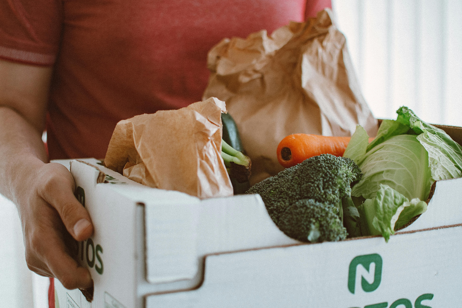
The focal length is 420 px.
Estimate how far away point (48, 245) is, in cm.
43.7
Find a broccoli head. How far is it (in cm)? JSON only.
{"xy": [310, 197], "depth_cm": 42.6}
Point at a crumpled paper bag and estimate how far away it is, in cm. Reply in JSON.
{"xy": [288, 88], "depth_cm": 72.0}
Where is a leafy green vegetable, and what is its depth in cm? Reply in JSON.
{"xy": [395, 168], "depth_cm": 52.5}
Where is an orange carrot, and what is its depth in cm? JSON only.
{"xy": [309, 147], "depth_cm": 61.9}
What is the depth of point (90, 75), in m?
0.759
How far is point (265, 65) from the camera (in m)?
0.721
